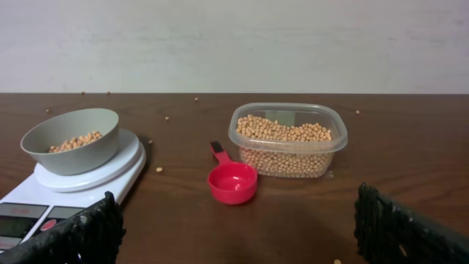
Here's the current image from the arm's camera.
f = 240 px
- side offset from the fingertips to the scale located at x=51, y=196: left: 23.3 centimeters
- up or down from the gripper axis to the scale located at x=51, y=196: down
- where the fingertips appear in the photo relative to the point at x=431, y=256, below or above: above
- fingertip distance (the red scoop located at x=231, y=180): 24.1 centimeters
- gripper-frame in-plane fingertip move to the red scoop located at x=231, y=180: left: 0.2 centimeters and down: 13.1 centimeters
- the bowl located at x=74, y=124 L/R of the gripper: left
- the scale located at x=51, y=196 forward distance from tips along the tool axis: 16.6 centimeters
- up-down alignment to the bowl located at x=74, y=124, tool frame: down: 7.4 centimeters
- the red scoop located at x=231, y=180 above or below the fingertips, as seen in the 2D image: above
